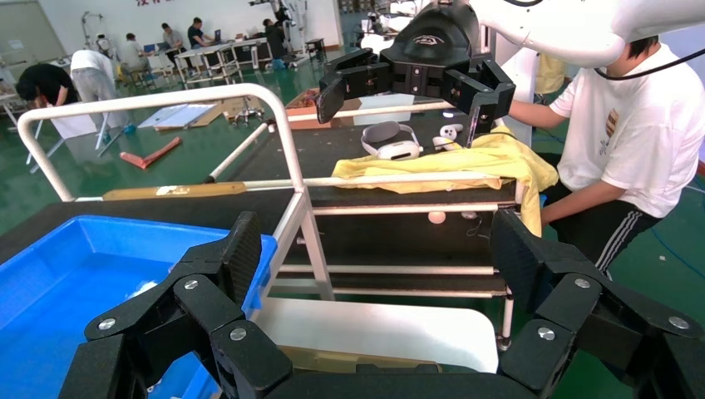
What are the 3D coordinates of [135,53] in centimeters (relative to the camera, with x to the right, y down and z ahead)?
(-391.1, -270.7, 645.1)

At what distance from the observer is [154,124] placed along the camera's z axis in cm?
484.3

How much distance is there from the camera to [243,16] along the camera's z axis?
6.379 m

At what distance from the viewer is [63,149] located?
14.190 ft

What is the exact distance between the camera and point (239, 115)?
16.186 ft

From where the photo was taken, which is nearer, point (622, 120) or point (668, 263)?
point (622, 120)

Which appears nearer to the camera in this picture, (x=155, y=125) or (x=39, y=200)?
(x=39, y=200)

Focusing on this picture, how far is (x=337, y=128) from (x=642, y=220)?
4.142 feet

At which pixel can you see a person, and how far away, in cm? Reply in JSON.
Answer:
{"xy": [640, 141], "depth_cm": 98.5}

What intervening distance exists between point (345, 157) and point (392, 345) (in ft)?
2.882

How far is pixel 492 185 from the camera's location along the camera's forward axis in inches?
43.15

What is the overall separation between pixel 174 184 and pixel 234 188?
3003 mm

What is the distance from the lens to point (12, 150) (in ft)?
14.354

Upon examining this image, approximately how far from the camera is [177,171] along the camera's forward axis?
12.117 ft

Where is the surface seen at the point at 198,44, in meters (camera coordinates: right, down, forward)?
(-2.815, -2.899, 6.527)

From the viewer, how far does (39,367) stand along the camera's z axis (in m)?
0.436

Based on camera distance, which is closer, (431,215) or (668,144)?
(668,144)

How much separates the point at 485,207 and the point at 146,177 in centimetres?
352.5
